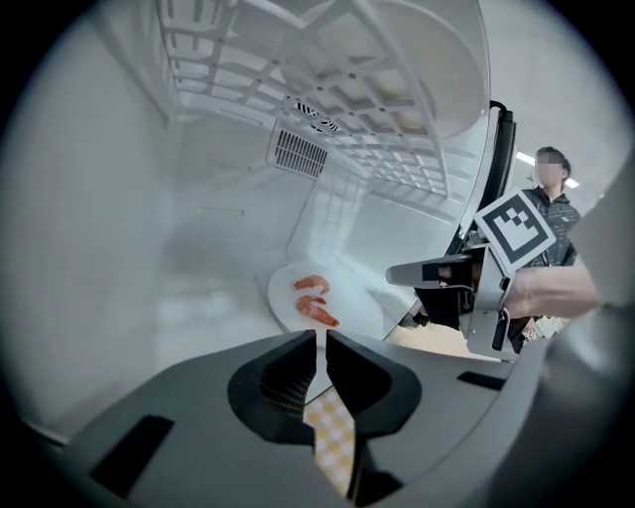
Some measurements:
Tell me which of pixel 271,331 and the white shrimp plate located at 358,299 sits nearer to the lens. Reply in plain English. Checking pixel 271,331 against the white shrimp plate located at 358,299, the one with less depth is pixel 271,331.
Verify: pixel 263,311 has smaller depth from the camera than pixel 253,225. yes
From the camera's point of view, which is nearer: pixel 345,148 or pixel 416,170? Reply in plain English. In the depth comparison of pixel 345,148 and pixel 416,170, the closer one is pixel 416,170.
